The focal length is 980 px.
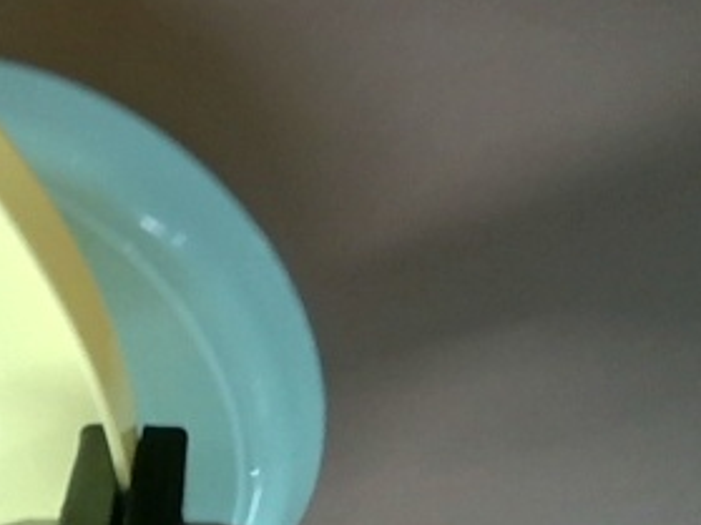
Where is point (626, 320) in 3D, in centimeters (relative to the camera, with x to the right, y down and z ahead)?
(5.9, 1.2, 22.6)

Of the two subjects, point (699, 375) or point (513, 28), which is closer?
point (513, 28)

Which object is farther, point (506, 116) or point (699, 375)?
point (699, 375)

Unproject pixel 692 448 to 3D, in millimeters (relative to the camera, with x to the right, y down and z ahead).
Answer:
(76, 41, 239)

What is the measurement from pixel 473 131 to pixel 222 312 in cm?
6.9

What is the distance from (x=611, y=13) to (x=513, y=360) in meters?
0.082

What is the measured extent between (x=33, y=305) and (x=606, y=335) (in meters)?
0.129

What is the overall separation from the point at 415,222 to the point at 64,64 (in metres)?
0.087

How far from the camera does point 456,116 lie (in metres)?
0.209

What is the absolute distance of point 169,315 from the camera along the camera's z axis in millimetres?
222

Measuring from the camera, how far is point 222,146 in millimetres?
217

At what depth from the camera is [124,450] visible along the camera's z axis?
0.480ft

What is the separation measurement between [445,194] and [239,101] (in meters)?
0.049

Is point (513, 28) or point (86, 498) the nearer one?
point (86, 498)

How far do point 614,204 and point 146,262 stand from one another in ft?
0.334

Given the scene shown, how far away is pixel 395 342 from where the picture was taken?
236mm

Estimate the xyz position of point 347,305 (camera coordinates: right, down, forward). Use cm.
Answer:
(-0.1, 1.0, 23.2)

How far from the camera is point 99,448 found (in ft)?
0.489

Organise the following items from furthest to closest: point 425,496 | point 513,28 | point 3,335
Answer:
point 425,496, point 513,28, point 3,335

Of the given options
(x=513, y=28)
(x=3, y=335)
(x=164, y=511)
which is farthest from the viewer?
(x=513, y=28)

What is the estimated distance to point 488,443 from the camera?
24.5 cm

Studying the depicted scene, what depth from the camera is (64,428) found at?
17.0 centimetres

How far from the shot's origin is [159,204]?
0.714ft
